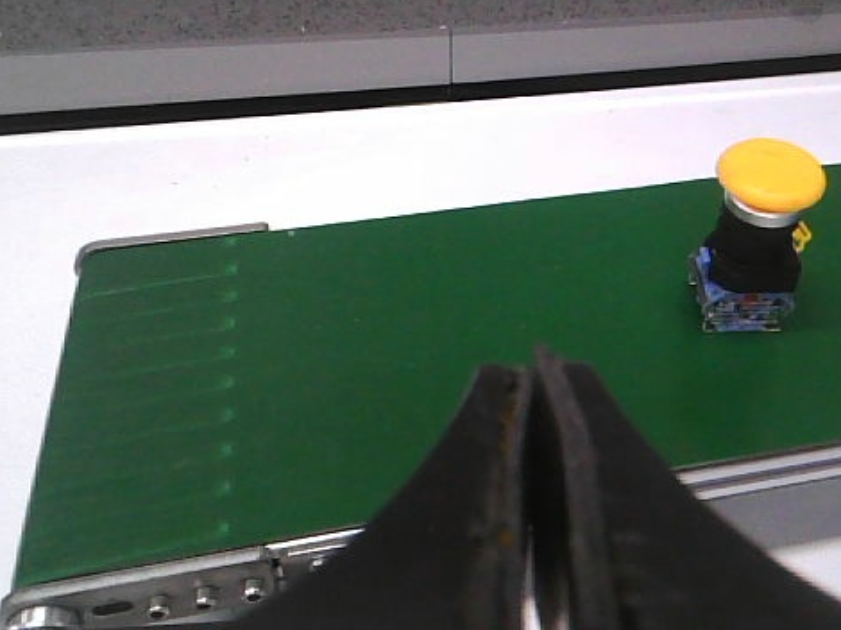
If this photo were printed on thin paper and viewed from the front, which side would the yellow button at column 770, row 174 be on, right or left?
right
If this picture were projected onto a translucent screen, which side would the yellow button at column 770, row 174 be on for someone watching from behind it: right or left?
left
